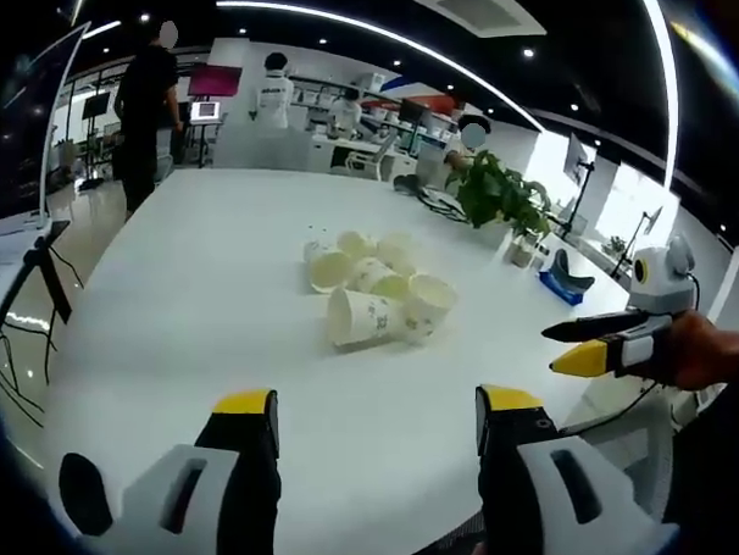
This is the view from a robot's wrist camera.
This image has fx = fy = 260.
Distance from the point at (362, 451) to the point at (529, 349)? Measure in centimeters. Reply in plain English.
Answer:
Going straight from the point at (529, 349) to the point at (362, 451) covers 36.6 cm.
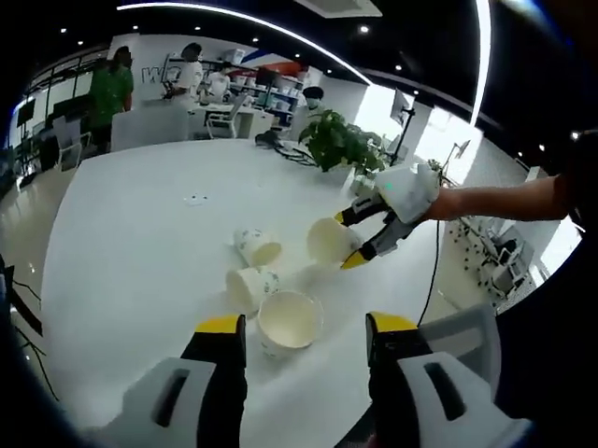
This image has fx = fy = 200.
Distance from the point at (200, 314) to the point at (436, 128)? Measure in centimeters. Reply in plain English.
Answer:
Going straight from the point at (436, 128) to the point at (200, 314) covers 608.7 cm.
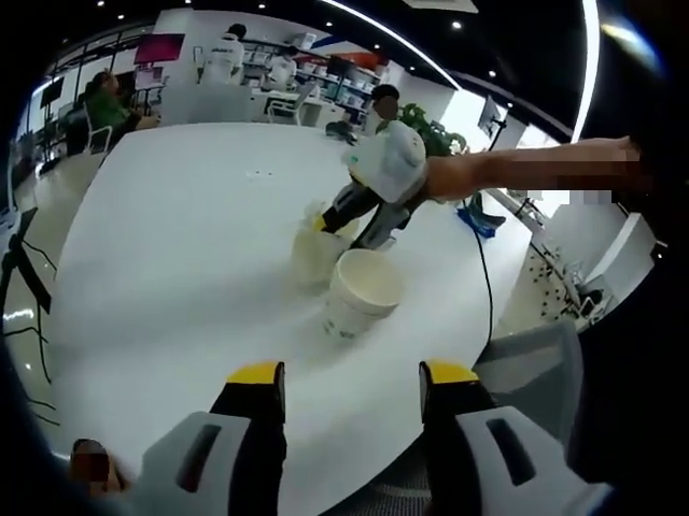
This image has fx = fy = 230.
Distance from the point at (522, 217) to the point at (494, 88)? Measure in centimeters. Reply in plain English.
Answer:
Going straight from the point at (494, 88) to the point at (522, 217) covers 345.2 cm.
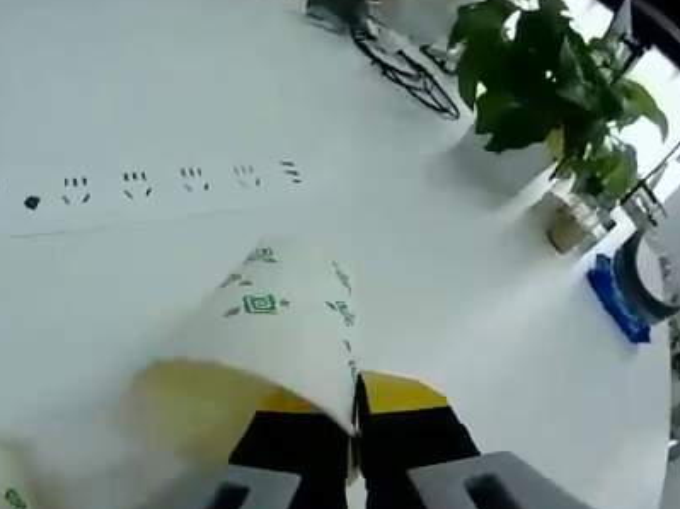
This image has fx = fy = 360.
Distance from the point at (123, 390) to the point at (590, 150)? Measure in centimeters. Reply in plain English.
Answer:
Going straight from the point at (590, 150) to the point at (123, 390) covers 59.6 cm.
